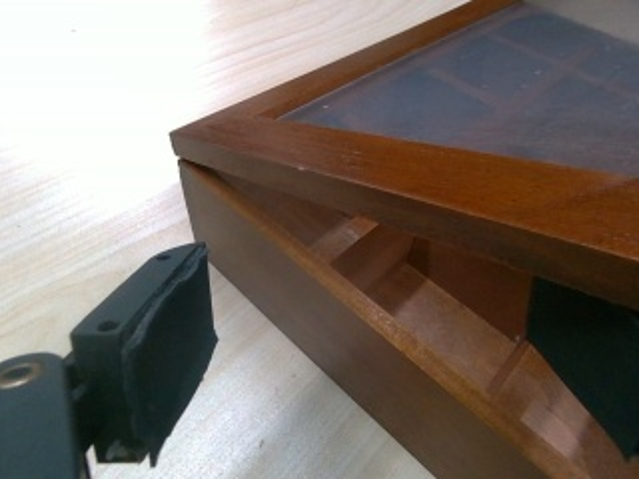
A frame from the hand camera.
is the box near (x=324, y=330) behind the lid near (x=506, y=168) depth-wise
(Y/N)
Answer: Y.
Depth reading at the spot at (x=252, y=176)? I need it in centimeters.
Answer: 12.8 centimetres.
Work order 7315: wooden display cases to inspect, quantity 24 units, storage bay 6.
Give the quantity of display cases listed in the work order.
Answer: 24 units
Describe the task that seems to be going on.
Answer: The gripper seems to be opening or closing the lid of a wooden box.
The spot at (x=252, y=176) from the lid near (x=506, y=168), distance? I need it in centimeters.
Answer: 7.1 centimetres.
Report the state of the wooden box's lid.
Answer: partly open
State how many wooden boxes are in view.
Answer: one
